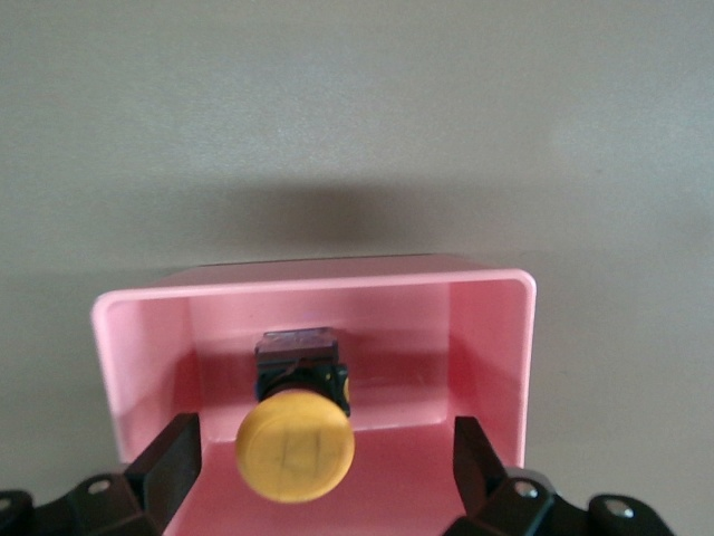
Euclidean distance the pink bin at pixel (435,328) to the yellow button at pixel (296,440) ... 0.105 m
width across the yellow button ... 0.037 m
